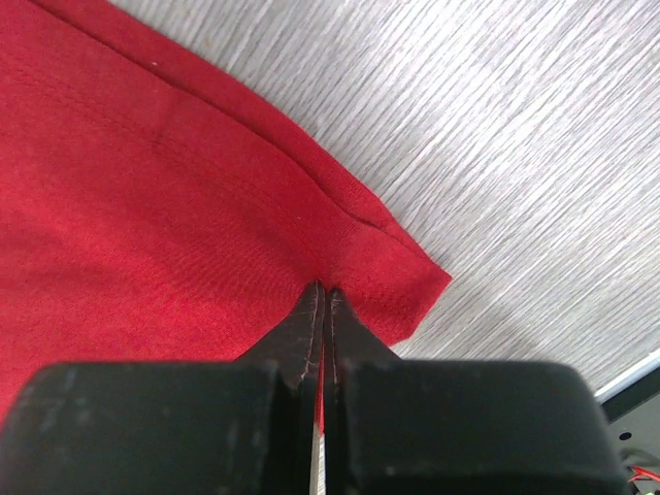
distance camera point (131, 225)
6 inches
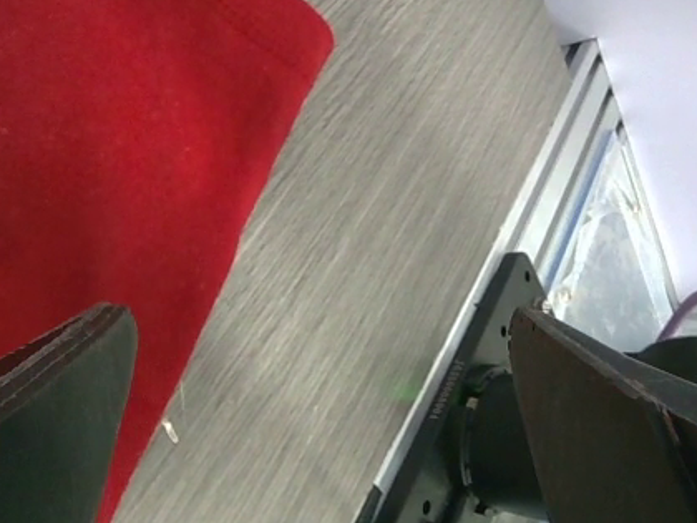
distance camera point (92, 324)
5 inches
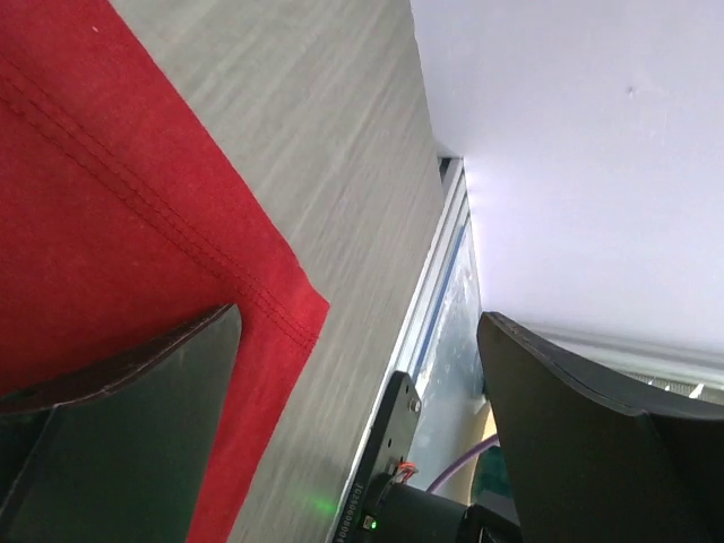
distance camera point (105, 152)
4 inches
